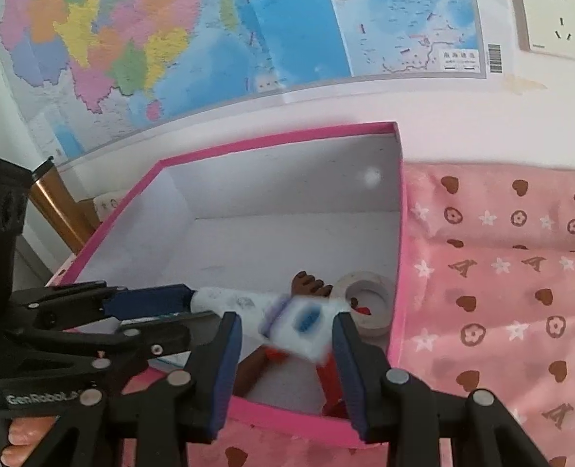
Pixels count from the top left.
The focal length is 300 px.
1. Give me the range from the camera to the surface at (331, 173). No need to be exact. Say it as you would aloud.
Three hundred three millimetres
2. Is the surface at (350, 36) or is the surface at (299, 206) the farther one from the camera?
The surface at (299, 206)
3. I want to know how far the surface at (315, 464) is from the camera. No need to be exact. Say it as you would aloud.
One hundred fifty-seven millimetres
4. Need depth of the surface at (275, 436) from the camera. No need to be exact. Say it as you would aloud.
One hundred eighty-two millimetres
5. Give me the direct distance from the surface at (336, 441) to the surface at (331, 173). No need to be exact. Say it as you would aloud.
Two hundred forty-five millimetres
6. Is the surface at (286, 205) farther from the camera than the surface at (336, 441)? Reply YES or NO.
YES
7. What is the true 3D distance from the surface at (315, 464) to the surface at (286, 205)? No need to be exact. Say it as you would aloud.
Two hundred seventy-three millimetres
8. distance the surface at (275, 436) and the surface at (350, 36)
No need to be exact. Say it as you would aloud.
Three hundred forty-two millimetres
